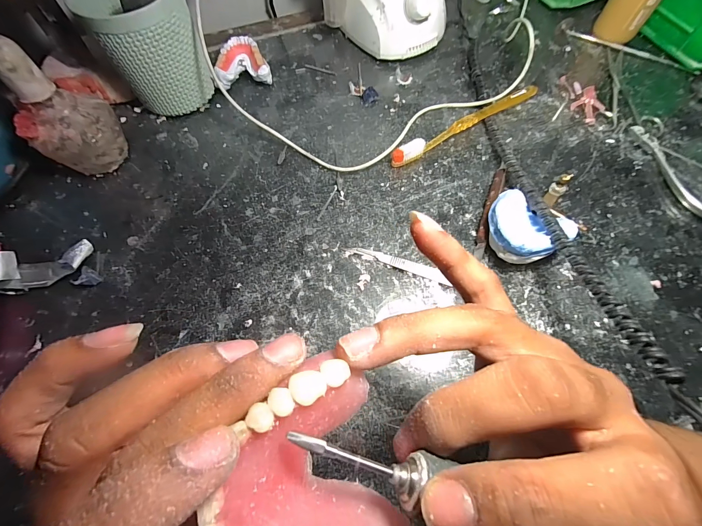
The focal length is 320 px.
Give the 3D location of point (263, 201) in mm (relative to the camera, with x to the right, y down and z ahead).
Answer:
(-88, -62, 320)

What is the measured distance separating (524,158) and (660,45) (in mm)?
268

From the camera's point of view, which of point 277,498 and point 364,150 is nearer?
point 277,498

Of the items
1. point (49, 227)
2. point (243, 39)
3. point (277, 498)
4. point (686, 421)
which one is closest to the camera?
point (277, 498)

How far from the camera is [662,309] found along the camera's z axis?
0.27 meters

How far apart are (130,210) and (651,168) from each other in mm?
529

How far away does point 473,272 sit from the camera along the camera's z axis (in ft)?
0.43

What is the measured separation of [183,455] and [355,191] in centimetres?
28.0

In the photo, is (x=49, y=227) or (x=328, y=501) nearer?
(x=328, y=501)

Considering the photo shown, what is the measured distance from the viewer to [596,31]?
414 millimetres

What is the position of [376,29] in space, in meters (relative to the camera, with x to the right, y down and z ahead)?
(0.029, -0.272, 0.373)

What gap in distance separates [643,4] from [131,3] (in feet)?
1.75

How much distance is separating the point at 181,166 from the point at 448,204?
28.0cm

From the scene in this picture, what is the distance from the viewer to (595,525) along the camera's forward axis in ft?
0.22

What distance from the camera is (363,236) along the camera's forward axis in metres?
0.30

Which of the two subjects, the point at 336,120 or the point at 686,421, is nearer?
the point at 686,421

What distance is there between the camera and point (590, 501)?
0.222 feet

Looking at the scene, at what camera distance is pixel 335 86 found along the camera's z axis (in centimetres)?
38.7

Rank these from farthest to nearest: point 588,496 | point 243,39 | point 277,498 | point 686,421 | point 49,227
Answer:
point 243,39, point 49,227, point 686,421, point 277,498, point 588,496

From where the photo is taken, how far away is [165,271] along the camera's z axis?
291 mm

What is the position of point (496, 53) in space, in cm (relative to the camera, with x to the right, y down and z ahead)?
(18.4, -26.6, 40.6)

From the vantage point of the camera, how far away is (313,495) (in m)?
0.10

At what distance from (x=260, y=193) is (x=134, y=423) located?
0.27 metres
